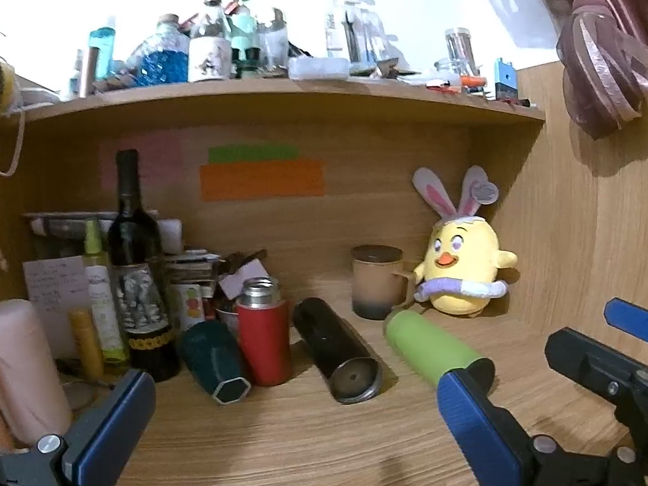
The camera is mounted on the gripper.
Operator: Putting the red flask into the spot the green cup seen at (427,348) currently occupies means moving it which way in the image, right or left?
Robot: Right.
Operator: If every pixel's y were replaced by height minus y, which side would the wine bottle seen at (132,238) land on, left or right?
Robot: Left.
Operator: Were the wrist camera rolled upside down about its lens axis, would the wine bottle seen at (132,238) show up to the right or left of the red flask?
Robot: Right.
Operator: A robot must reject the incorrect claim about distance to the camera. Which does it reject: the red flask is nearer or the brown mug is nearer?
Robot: The brown mug is nearer.
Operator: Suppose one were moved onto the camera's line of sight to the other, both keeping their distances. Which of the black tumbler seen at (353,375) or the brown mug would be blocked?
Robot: The brown mug.
